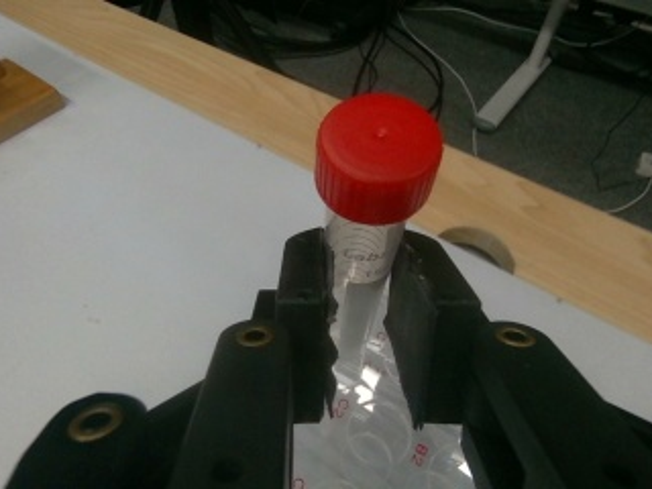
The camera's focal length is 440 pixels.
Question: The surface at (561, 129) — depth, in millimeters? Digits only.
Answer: 1280

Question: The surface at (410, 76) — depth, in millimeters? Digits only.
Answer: 1438

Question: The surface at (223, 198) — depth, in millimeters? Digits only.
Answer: 267

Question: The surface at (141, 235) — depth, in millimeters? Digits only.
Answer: 250

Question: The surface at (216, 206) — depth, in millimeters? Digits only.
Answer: 263

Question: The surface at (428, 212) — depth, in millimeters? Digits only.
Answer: 289

